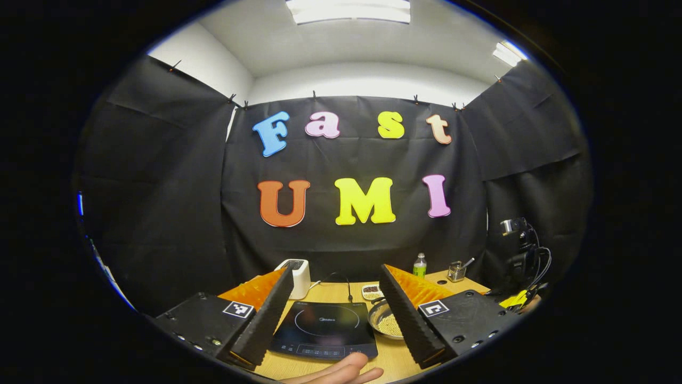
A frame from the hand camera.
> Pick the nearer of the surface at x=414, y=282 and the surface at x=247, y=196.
The surface at x=414, y=282.
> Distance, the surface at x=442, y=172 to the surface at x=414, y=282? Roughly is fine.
About 1.02 meters.
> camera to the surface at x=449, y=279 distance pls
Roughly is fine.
About 0.58 meters.
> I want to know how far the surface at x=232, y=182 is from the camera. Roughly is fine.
About 0.91 meters.
